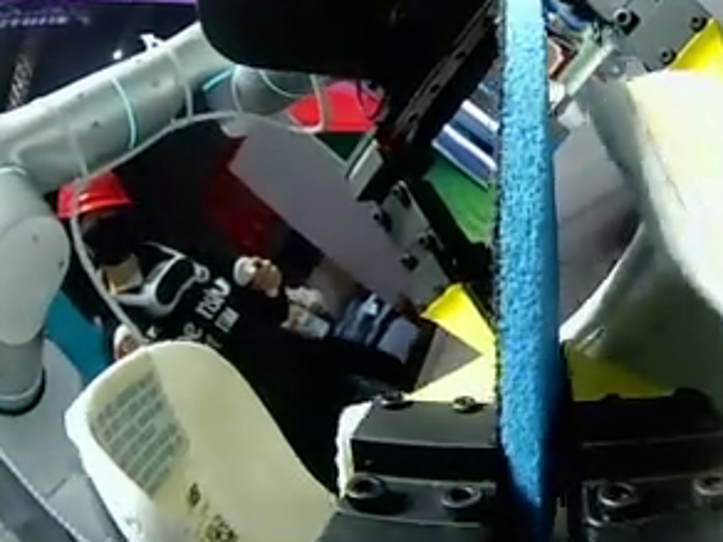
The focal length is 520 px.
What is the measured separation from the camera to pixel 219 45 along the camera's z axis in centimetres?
14.4

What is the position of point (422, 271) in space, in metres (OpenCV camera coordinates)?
(0.020, 0.000, 0.174)

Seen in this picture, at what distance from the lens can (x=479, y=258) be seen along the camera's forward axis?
0.17 meters

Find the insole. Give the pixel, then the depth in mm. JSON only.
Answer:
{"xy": [523, 209], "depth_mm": 76}

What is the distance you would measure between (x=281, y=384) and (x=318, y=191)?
4.36 m

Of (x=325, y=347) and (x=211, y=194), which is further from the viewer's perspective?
(x=211, y=194)

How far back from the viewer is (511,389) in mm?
81

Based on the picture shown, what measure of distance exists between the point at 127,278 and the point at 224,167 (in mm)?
5186

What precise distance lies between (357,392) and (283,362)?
0.20 meters

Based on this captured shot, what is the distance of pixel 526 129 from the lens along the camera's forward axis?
0.07 meters

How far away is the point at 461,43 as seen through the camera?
0.15 metres

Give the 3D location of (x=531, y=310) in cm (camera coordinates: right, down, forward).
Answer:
(2.6, 0.6, 7.8)

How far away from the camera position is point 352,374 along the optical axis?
138.3cm

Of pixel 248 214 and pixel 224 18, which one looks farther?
pixel 248 214

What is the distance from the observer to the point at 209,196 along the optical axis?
6272 millimetres

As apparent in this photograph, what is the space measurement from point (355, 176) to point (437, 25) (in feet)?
0.21

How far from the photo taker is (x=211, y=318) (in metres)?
1.32

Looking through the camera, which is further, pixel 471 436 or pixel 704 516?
pixel 471 436
